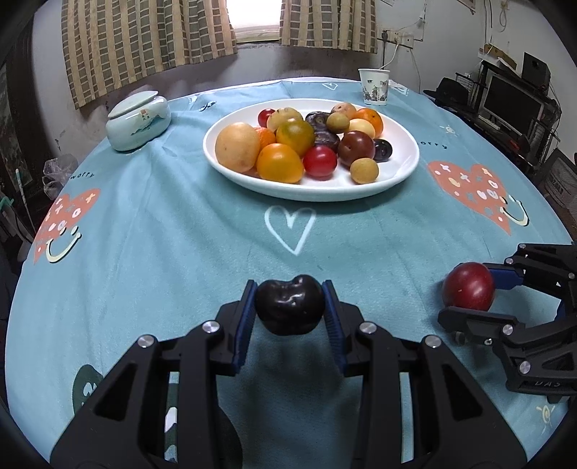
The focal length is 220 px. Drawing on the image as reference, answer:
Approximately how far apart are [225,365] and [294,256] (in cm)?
10.5

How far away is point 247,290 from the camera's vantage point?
0.107 metres

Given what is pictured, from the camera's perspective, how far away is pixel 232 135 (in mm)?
173

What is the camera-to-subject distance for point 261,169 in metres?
0.188

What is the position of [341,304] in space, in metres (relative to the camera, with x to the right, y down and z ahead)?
(0.024, 0.035, 0.095)

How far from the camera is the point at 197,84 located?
82.8 cm

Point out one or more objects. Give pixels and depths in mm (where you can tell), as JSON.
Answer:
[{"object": "dark purple plum", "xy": [289, 304], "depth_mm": 100}, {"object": "monitor", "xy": [512, 105]}, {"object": "white plate", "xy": [400, 170]}, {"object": "red plum", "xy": [468, 286], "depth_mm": 96}, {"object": "pale lidded ceramic jar", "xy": [138, 120], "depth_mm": 276}, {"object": "paper cup", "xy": [374, 87], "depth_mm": 375}]

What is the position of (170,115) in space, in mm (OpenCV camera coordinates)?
(-230, -221, 347)

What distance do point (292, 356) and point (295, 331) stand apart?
0.025 m

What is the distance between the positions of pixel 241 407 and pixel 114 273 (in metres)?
0.148

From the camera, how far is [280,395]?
9.8 centimetres

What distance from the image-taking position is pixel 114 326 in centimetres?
11.5

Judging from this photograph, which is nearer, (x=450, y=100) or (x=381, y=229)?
(x=381, y=229)

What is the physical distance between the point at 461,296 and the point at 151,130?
453mm

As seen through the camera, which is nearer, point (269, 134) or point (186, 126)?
point (269, 134)

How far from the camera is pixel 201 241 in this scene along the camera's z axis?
170mm

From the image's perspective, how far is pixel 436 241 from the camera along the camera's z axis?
0.164 metres

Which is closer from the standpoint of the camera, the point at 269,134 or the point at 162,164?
the point at 269,134
